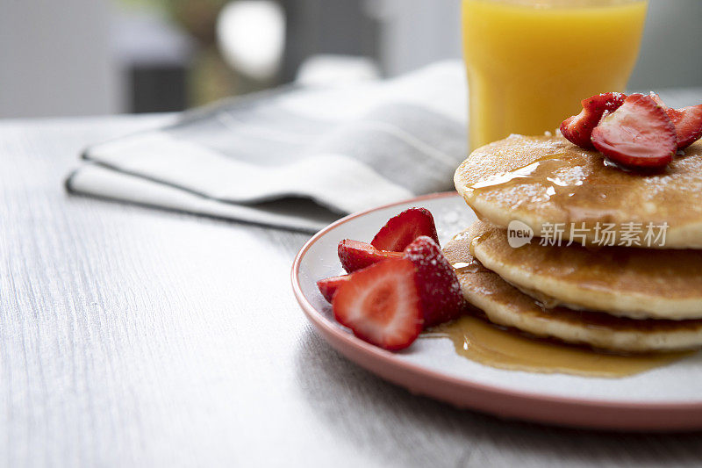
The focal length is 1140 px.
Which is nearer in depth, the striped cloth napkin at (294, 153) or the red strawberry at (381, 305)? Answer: That's the red strawberry.
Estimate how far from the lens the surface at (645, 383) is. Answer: It's roughly 13.1 inches from the lens.
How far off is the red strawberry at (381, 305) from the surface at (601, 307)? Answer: I'd say 2.7 inches.
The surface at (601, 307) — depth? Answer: I'd estimate 13.8 inches.
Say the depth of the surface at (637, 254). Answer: About 14.4 inches from the camera.
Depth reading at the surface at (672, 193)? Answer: Close to 14.3 inches.
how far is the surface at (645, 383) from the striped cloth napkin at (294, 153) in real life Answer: It comes to 12.0 inches.
